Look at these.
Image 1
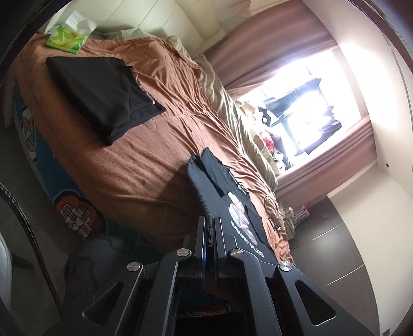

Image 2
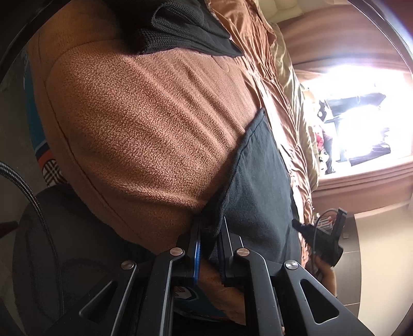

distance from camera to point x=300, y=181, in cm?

78.5

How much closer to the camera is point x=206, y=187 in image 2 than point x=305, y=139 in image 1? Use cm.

208.5

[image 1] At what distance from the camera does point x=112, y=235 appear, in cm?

30.3

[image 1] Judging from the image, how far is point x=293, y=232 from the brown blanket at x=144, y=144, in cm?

213.8

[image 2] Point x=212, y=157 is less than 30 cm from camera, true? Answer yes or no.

yes

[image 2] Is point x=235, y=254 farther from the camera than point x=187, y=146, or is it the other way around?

point x=187, y=146

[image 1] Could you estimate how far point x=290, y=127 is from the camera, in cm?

220.2

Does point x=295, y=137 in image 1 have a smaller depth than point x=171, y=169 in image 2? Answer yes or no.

no

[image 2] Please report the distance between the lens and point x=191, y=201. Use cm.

11.3

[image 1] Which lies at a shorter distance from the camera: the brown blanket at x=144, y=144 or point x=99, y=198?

point x=99, y=198

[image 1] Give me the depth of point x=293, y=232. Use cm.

184.8

